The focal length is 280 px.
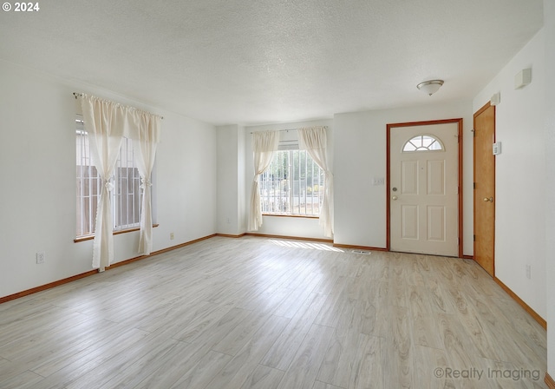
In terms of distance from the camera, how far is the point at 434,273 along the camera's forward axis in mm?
3803

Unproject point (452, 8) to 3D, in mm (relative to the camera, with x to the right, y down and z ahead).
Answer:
(1316, -1401, 2092)

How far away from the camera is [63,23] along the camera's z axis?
2.25m

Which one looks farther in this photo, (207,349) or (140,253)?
(140,253)

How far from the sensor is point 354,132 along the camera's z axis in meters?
5.18

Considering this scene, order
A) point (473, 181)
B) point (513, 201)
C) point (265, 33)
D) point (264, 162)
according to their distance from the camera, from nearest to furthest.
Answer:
point (265, 33)
point (513, 201)
point (473, 181)
point (264, 162)

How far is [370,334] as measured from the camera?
2.28 meters

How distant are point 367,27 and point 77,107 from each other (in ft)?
11.8

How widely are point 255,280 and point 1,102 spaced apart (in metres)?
3.39

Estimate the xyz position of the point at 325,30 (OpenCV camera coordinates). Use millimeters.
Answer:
(413, -1403, 2383)

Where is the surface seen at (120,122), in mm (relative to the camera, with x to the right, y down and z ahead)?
(-2316, -1053, 4086)

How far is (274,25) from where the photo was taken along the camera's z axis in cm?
231

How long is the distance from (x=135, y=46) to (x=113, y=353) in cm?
265

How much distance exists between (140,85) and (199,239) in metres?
3.27

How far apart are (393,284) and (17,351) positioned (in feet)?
11.9

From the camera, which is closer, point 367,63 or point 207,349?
point 207,349

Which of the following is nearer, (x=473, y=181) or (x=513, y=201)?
(x=513, y=201)

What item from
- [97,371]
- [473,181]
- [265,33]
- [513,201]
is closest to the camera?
[97,371]

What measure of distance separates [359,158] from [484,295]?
113 inches

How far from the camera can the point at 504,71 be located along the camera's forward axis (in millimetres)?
3205

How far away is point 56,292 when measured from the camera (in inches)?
127

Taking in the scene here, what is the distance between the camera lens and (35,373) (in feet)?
5.99

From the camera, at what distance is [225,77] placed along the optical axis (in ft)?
11.3
